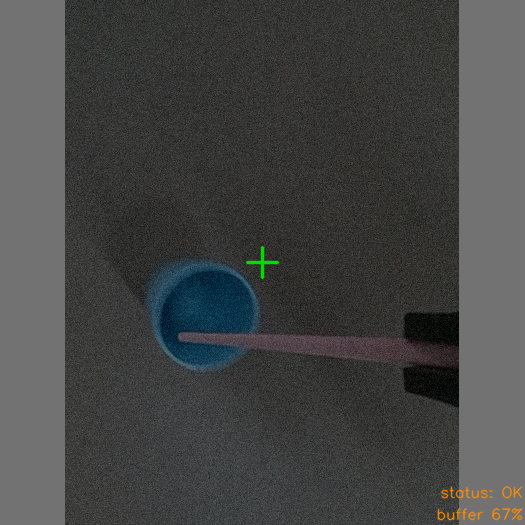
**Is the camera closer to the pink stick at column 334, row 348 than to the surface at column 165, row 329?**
yes

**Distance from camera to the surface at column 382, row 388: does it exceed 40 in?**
no

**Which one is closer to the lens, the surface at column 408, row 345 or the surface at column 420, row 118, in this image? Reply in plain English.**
The surface at column 408, row 345, by the look of it.

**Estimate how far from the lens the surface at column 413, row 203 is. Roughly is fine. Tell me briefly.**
Approximately 23 in.

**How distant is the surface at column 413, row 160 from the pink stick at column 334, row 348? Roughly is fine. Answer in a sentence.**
It's about 16 in.

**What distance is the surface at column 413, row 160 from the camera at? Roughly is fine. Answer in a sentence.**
That's 22 in.

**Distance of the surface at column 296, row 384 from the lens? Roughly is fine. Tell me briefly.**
Roughly 21 in from the viewpoint.

